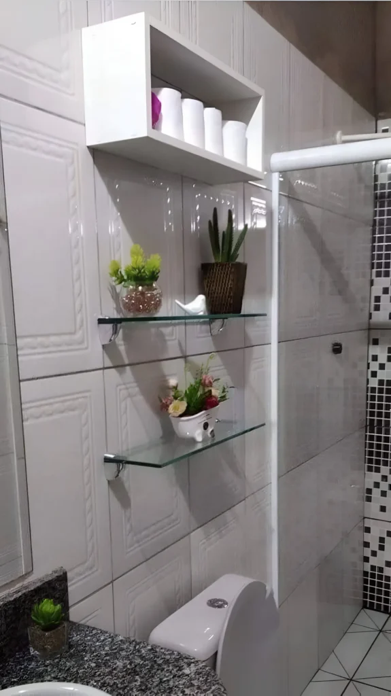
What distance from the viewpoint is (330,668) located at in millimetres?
2016

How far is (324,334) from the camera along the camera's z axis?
6.31 feet

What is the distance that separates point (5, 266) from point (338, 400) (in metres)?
1.55

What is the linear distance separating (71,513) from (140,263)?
46cm

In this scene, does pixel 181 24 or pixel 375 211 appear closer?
pixel 181 24

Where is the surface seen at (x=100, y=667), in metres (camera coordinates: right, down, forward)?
(-0.15, 0.49, 0.82)

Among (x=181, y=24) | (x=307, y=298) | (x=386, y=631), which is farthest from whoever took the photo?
(x=386, y=631)

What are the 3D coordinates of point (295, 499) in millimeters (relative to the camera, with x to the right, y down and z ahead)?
(338, 511, 1819)

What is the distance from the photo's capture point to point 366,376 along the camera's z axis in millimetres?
2357

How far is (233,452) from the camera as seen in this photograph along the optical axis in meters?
1.47

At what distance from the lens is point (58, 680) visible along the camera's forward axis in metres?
0.78

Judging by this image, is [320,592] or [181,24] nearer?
[181,24]

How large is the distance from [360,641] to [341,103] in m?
2.11

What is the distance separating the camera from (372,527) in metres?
2.38

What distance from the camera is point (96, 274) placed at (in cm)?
99

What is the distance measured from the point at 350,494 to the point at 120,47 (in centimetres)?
192

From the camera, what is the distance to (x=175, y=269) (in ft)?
3.98

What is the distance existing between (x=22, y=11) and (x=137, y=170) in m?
0.34

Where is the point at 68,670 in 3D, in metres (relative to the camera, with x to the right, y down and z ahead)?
(-0.19, 0.49, 0.81)

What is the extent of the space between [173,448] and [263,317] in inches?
24.7

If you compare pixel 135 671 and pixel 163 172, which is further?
pixel 163 172

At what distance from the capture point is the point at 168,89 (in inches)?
38.7

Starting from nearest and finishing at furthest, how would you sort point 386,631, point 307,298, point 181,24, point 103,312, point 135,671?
point 135,671 < point 103,312 < point 181,24 < point 307,298 < point 386,631
